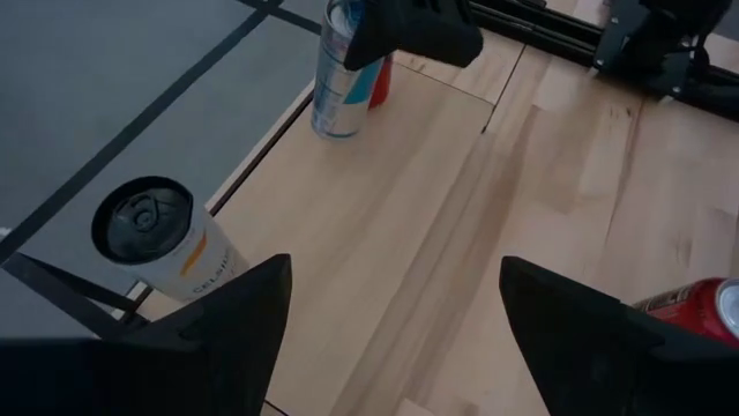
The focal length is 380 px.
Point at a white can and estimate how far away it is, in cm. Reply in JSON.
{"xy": [159, 237], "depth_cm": 20.1}
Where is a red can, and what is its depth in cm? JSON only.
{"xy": [699, 306], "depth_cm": 28.7}
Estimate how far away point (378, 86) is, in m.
0.421
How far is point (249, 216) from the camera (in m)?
0.379
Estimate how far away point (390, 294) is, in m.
0.350
